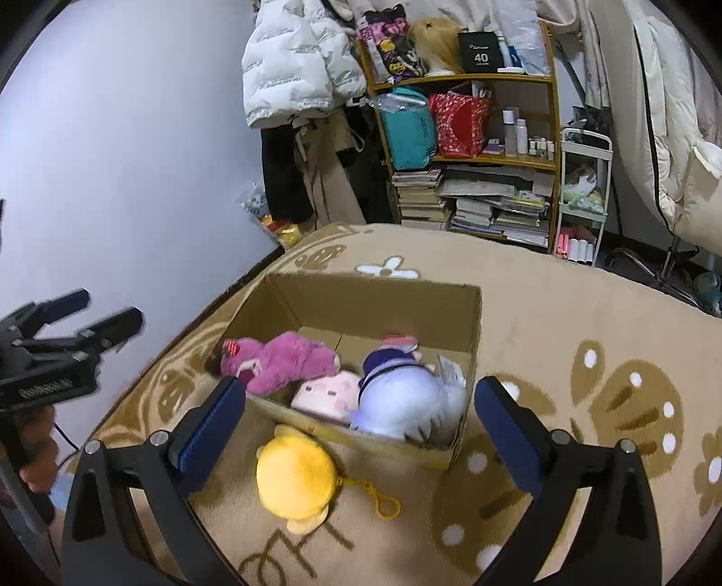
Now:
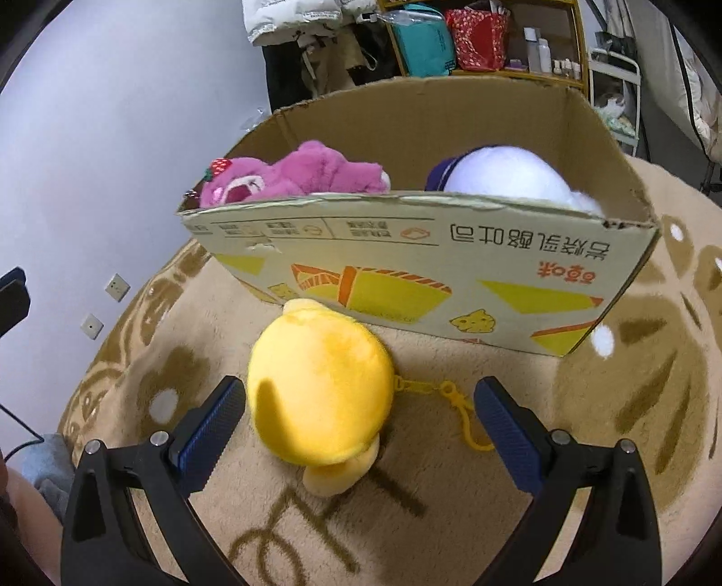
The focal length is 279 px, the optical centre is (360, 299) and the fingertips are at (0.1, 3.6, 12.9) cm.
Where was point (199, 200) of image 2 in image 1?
[220, 368]
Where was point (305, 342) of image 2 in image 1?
[288, 457]
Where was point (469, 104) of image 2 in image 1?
[401, 297]
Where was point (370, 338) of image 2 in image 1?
[325, 456]
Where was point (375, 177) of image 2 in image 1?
[330, 361]
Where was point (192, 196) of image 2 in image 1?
[213, 359]
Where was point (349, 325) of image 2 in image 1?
[312, 448]
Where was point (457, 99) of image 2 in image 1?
[394, 293]
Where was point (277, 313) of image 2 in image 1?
[271, 430]
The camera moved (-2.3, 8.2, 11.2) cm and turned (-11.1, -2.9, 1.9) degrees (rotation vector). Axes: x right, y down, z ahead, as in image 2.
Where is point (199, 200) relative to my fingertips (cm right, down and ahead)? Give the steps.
In image 1: (220, 368)
Lens distortion: too large to triangulate
Depth ≈ 15.8 cm
Right of the camera ≈ -11.0 cm
Down from the camera ≈ -6.7 cm
Offset = (right, down, depth) − fingertips = (-11.0, -6.7, 15.8) − (0.1, 3.6, 12.9) = (-11.1, -10.3, 2.9) cm
Would the fingertips close on that exact spot? no
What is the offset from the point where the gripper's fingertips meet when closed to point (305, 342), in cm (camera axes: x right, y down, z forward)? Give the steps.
In image 1: (288, 457)
Lens distortion: too large to triangulate
Depth ≈ 13.7 cm
Right of the camera = (x − centre x) × depth / focal length = (305 − 360) × 13.7 / 279 = -2.7 cm
Down from the camera = (y − centre y) × depth / focal length = (342 − 299) × 13.7 / 279 = 2.1 cm
Offset = (right, down, depth) − fingertips = (-2.7, 2.1, 13.7) − (0.1, 3.6, 12.9) = (-2.8, -1.5, 0.8) cm
Would the fingertips close on that exact spot? maybe
